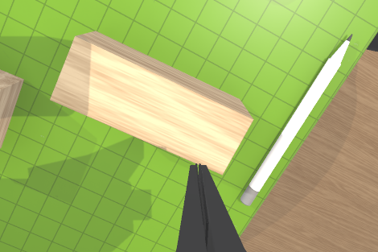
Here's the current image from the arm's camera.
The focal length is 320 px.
Determine if the end effector, advanced 1 inch along its pointing direction, would still be short of the pen at (294, 123). Return a boolean.
Answer:
true
Left or right of the claw is the pen at (294, 123)?
Answer:
right
